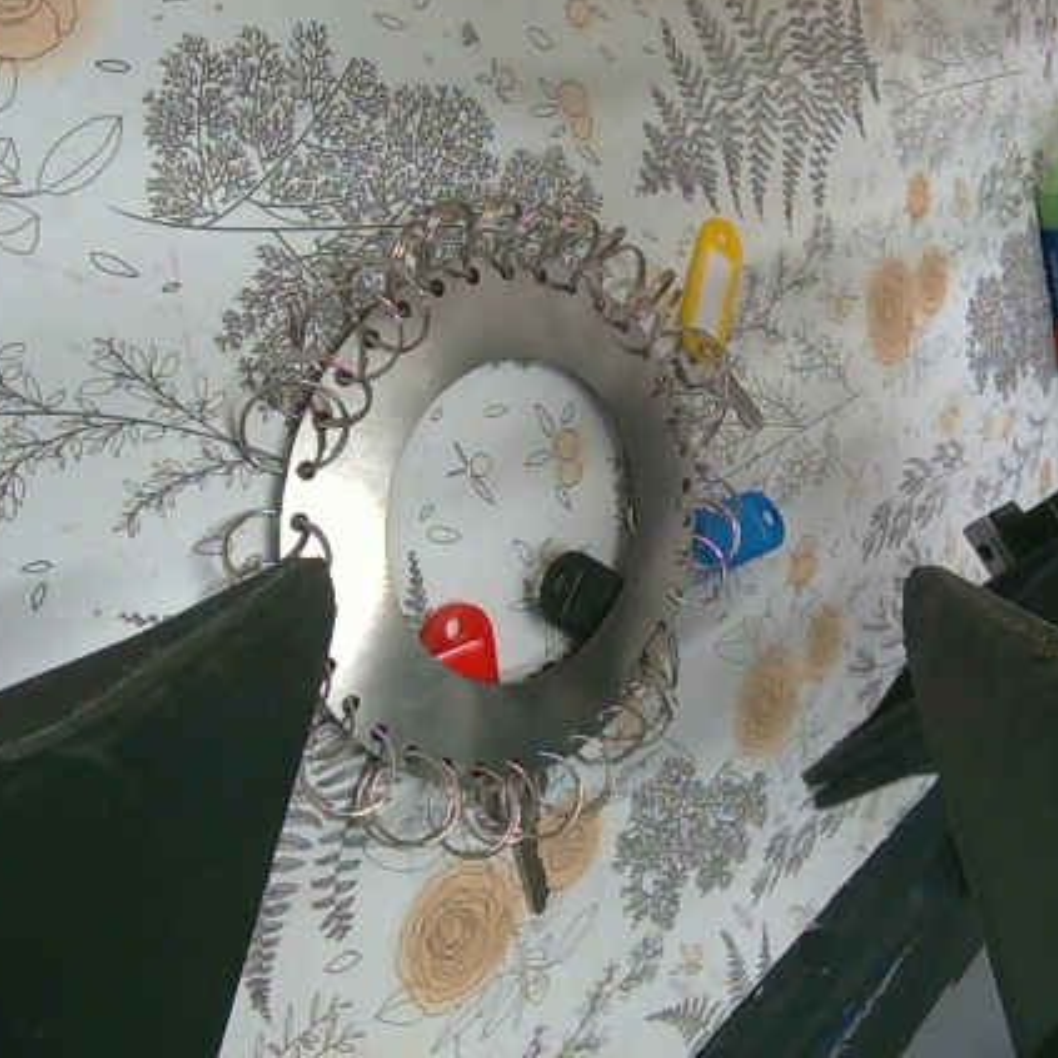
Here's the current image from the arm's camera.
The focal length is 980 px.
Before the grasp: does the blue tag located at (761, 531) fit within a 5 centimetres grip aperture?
yes
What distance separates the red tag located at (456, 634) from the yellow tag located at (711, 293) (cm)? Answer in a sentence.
The actual distance between the red tag located at (456, 634) and the yellow tag located at (711, 293) is close to 14.0 centimetres.
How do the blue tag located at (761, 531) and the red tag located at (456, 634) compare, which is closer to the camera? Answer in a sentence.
Between the red tag located at (456, 634) and the blue tag located at (761, 531), the nearer to the camera turns out to be the red tag.
